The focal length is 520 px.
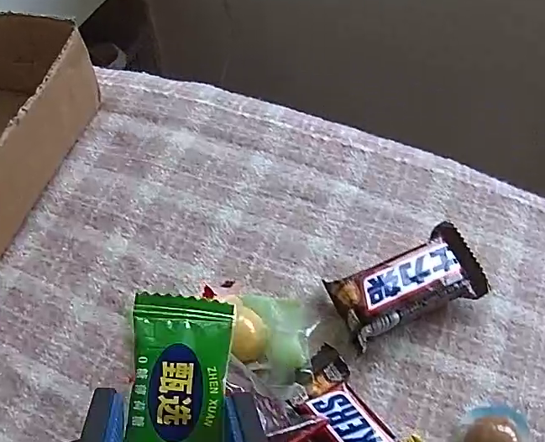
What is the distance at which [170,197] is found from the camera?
0.275m

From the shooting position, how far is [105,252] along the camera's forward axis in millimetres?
256

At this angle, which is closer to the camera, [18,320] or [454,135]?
[18,320]

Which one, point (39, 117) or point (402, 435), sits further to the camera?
point (39, 117)

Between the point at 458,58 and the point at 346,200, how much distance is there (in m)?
0.456

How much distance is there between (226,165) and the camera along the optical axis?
28.8 centimetres

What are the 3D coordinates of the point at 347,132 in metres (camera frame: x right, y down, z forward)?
(0.046, -0.053, 0.307)

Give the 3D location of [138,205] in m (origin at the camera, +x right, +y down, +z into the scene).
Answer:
(-0.072, -0.009, 0.272)

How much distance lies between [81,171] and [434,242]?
199 mm

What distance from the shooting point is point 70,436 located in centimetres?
20.3

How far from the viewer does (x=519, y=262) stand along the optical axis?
257mm

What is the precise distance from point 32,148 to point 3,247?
56 mm

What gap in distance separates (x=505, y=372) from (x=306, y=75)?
591 mm

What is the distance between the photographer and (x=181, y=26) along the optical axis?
30.07 inches

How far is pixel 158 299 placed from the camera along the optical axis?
12.4 centimetres

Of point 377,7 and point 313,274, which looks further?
point 377,7

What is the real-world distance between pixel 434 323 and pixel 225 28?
603 mm

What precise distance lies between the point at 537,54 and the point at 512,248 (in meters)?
0.441

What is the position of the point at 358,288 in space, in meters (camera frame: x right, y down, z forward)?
(0.038, 0.029, 0.226)

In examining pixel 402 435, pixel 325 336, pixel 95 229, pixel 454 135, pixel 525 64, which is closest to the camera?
pixel 402 435

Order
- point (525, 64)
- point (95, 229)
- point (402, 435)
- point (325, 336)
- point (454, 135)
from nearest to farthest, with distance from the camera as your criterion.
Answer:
1. point (402, 435)
2. point (325, 336)
3. point (95, 229)
4. point (525, 64)
5. point (454, 135)

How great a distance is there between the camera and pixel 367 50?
2.199 ft

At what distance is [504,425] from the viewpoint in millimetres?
194
